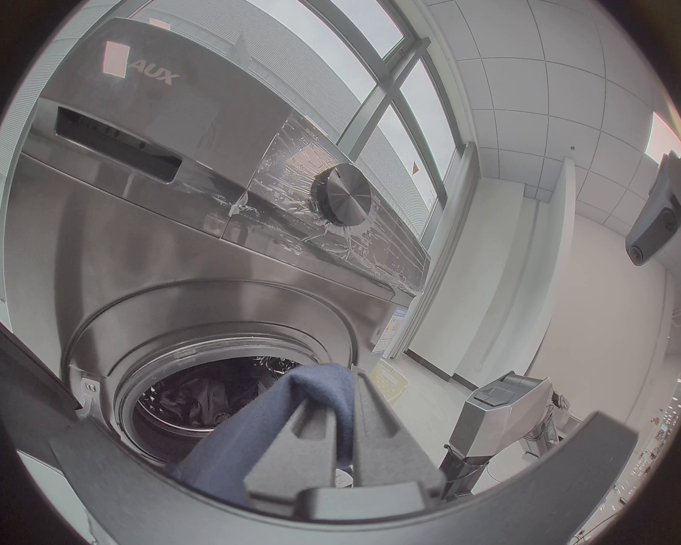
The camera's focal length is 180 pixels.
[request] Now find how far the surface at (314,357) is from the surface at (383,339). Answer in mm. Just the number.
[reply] 168
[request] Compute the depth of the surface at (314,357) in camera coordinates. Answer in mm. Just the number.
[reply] 241
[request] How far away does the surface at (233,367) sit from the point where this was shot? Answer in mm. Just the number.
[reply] 417
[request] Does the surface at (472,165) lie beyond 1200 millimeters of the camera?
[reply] yep
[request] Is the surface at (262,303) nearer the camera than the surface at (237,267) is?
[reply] nope
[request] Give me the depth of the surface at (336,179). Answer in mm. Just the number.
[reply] 149
